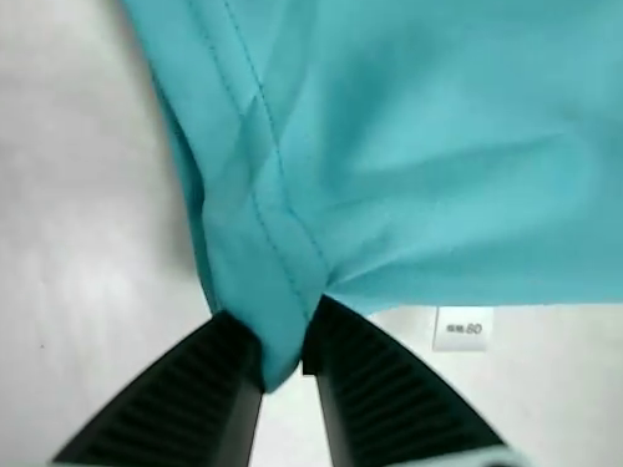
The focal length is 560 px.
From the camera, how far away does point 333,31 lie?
4.88 inches

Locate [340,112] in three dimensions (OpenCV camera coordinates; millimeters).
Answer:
(7, -28, 130)

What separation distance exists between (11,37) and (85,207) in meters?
0.04

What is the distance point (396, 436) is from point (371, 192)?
0.208 ft

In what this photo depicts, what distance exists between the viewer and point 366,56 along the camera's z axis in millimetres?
126

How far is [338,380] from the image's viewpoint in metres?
0.10

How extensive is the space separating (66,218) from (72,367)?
0.05 m

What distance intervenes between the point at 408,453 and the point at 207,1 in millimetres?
98

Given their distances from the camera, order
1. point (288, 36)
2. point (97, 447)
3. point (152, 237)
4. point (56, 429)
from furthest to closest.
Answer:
point (56, 429), point (152, 237), point (288, 36), point (97, 447)

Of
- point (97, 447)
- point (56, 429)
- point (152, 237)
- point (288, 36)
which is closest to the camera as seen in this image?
point (97, 447)

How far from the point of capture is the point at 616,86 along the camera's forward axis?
13.1 centimetres

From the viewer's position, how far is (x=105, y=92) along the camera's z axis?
5.29 inches

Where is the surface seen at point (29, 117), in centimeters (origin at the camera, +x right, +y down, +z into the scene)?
(-6.8, -2.8, 13.7)

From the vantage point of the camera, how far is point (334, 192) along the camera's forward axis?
0.13m

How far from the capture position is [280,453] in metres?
0.18

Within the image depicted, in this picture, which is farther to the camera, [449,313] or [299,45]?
[449,313]

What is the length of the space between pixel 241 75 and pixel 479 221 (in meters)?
0.07

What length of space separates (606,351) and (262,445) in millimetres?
108

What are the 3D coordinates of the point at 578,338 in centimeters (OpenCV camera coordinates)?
(7.7, 3.0, 16.2)

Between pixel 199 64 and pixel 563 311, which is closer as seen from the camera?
pixel 199 64

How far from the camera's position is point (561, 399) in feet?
0.56

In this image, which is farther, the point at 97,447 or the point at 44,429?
the point at 44,429

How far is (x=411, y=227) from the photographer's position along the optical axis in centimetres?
13.6
